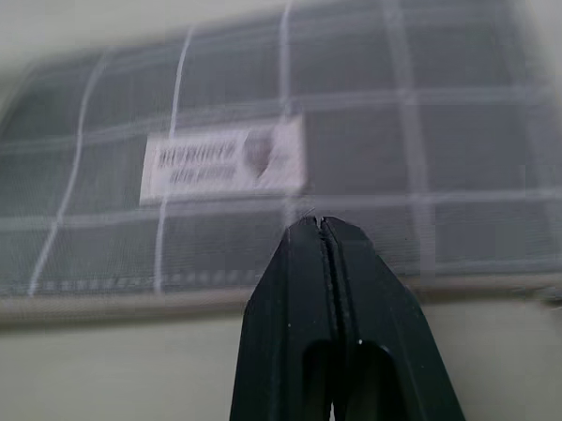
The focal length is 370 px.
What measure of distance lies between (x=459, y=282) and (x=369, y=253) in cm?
3.5

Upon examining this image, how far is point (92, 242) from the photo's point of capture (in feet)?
0.379

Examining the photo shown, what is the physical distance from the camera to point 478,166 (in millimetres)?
104

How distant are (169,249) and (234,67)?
7.1 centimetres

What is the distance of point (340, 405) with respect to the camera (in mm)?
65

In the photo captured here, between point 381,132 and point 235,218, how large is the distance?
0.051 meters

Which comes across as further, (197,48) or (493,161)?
(197,48)

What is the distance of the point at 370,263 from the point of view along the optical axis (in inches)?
2.79

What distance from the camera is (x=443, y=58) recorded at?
121mm

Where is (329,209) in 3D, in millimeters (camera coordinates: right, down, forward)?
(14, 0, 107)

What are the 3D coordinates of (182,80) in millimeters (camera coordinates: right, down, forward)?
(-37, -49, 138)

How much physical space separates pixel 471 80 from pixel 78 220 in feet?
0.441

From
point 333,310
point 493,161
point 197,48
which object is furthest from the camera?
point 197,48

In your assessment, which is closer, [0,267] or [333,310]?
[333,310]

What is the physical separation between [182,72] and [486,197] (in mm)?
112

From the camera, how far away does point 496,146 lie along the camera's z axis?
10.5cm

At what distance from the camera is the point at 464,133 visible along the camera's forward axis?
0.108m

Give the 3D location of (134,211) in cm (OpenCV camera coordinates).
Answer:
(-4.6, 0.0, 11.7)

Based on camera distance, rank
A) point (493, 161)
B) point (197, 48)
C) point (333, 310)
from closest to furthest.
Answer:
point (333, 310)
point (493, 161)
point (197, 48)

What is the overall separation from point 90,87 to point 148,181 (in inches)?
2.39

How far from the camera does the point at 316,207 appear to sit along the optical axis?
108mm

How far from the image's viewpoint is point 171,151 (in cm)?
12.4

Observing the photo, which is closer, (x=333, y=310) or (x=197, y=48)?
(x=333, y=310)
